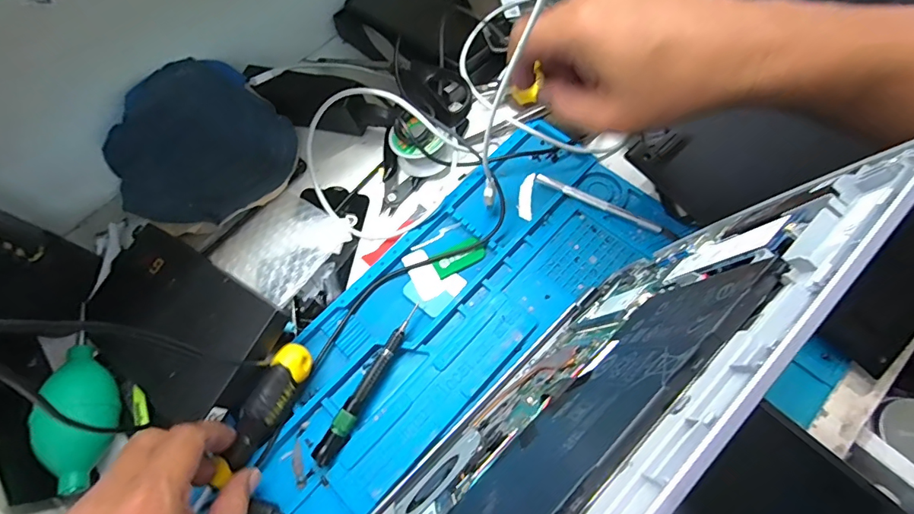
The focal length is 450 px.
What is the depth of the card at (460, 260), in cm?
38.5
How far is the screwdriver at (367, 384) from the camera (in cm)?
34.3
